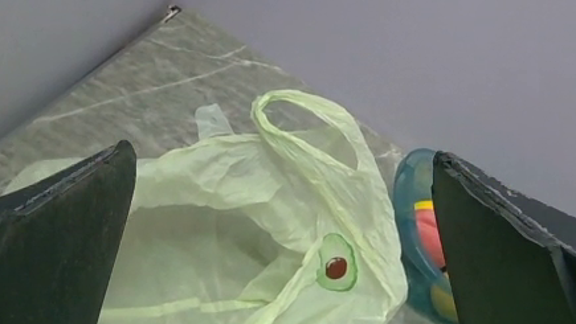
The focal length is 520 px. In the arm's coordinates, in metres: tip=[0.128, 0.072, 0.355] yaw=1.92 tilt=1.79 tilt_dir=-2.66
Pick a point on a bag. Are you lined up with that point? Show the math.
Bag: at (240, 267)
Where the gripper would land if lowered vertically: below the picture
Offset right in the picture ≈ 0.131 m
Offset up in the picture ≈ 0.223 m
Picture right, in the arm's axes = (cos(yaw), sin(yaw)) = (cos(1.92), sin(1.92)) = (-0.342, 0.940)
Picture up, in the arm's axes = (-sin(yaw), cos(yaw)) = (-0.940, -0.342)
Move = offset right × picture right + offset up × picture up = 0.131 × (-0.342, 0.940) + 0.223 × (-0.940, -0.342) = (-0.254, 0.047) m
Target = tip + move = (0.128, 0.072) + (-0.254, 0.047) = (-0.126, 0.119) m
Distance to move = √((-0.254)² + 0.047²) = 0.258 m
Lined up (within 0.02 m)? 0.258 ≥ 0.02, so no
